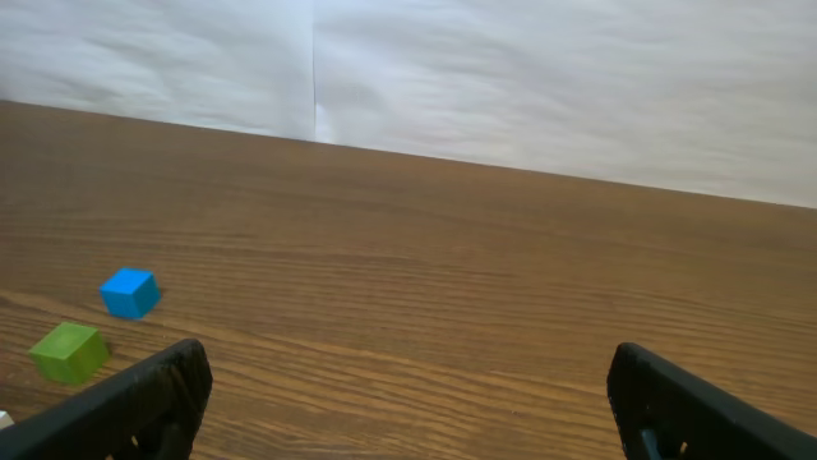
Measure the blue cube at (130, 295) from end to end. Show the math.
True size ≈ 3.9 cm
Edge pixels: (130, 268), (130, 318)
Apparent size = 318 − 268 = 50 px
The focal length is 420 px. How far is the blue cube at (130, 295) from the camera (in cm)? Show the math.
Depth = focal length × true size ÷ apparent size = 420 × 3.9 ÷ 50 = 32.8 cm
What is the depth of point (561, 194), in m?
0.561
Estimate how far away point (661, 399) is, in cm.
7.8
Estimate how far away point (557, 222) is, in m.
0.499
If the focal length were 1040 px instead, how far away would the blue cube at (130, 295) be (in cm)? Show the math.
Depth = focal length × true size ÷ apparent size = 1040 × 3.9 ÷ 50 = 81.1 cm
